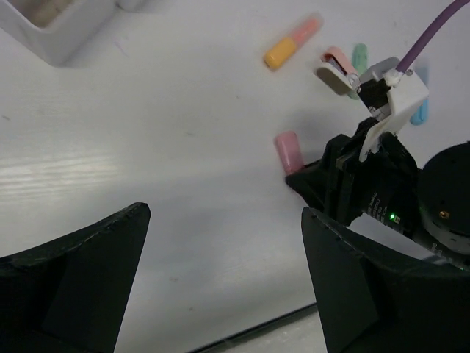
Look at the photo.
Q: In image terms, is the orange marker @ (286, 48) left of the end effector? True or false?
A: False.
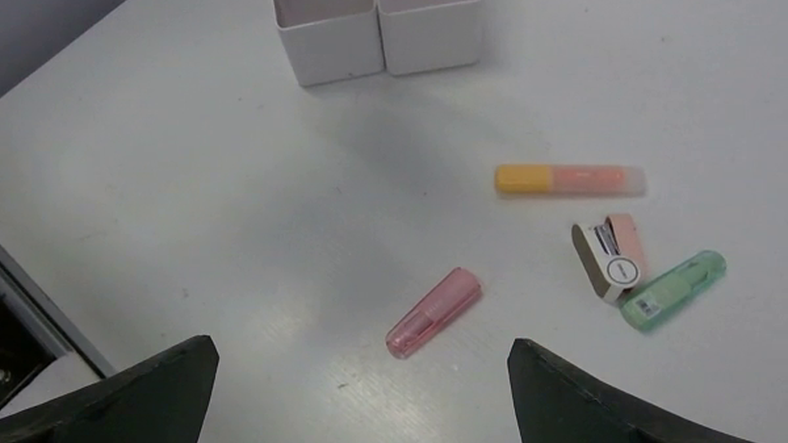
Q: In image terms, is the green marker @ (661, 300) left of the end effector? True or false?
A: False.
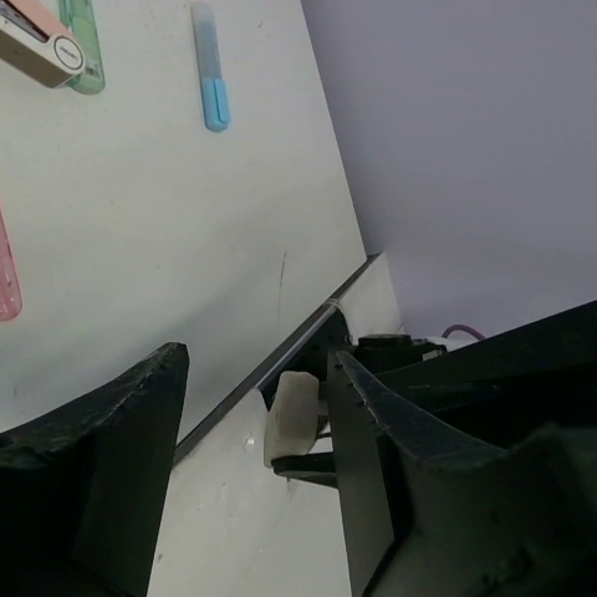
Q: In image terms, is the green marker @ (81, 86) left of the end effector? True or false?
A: True.
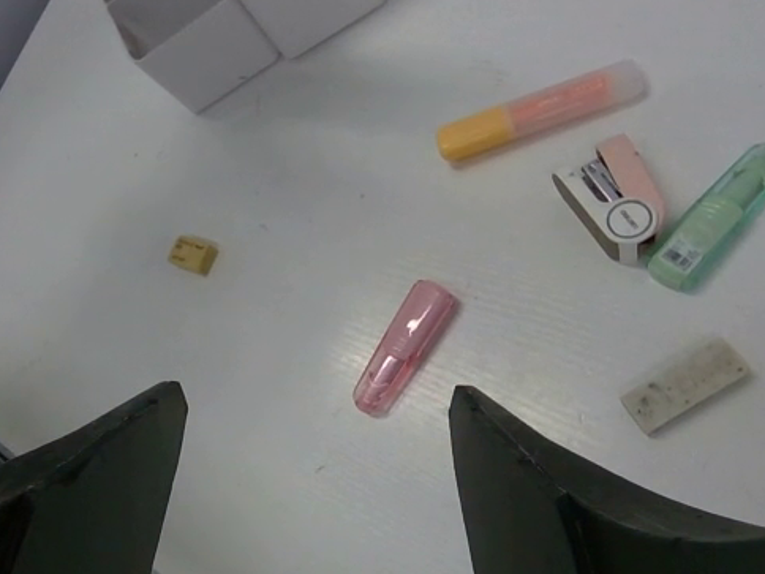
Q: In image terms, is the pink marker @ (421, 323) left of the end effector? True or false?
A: False.
